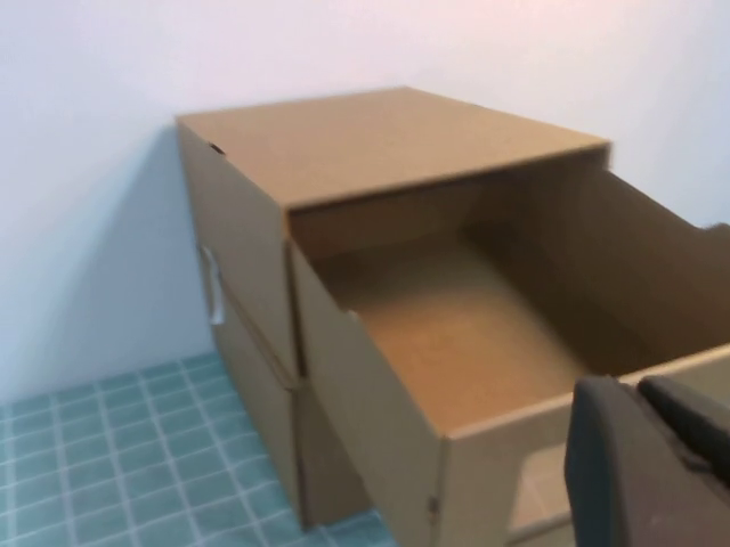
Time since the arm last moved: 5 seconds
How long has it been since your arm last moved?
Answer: It has been 5 seconds since my arm last moved.
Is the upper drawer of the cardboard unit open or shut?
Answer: Open
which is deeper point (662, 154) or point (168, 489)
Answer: point (662, 154)
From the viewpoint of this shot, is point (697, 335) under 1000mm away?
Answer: yep
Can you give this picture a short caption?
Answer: Brown cardboard drawer unit on green tiles
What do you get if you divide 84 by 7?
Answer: Dividing 84 by 7 gives 12.
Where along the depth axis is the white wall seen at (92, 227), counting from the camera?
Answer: ~691mm
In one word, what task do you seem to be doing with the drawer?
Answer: Opening
